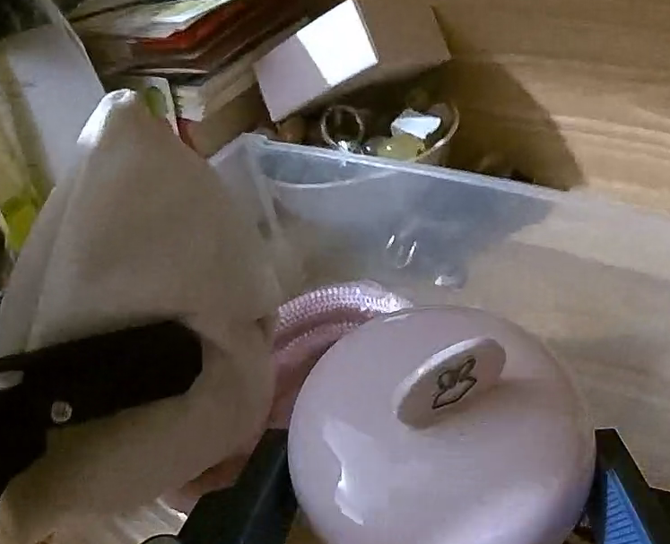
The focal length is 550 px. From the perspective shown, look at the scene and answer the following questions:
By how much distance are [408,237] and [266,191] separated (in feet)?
0.239

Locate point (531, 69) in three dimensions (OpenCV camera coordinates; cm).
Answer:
(9.9, -10.8, 26.4)

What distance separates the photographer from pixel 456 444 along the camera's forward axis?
88 millimetres

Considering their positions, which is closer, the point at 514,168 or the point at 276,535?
the point at 276,535

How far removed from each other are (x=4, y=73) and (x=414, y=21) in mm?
262

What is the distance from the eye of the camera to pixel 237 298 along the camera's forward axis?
14.6 centimetres

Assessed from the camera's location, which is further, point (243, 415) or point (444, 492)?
point (243, 415)

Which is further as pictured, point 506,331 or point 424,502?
point 506,331

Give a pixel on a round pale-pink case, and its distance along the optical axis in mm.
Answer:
(438, 462), 86 mm

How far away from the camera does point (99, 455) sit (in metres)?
0.120

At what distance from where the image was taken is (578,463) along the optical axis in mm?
88

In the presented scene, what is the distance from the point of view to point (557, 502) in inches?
3.30

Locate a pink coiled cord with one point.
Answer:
[330,310]

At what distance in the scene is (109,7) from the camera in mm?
271

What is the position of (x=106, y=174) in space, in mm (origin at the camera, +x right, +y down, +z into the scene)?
(-50, -21, 112)

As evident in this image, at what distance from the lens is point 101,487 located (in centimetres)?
12.1

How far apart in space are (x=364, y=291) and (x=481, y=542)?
14.2 centimetres

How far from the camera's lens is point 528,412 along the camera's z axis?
0.091 m

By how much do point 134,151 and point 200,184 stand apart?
0.021m
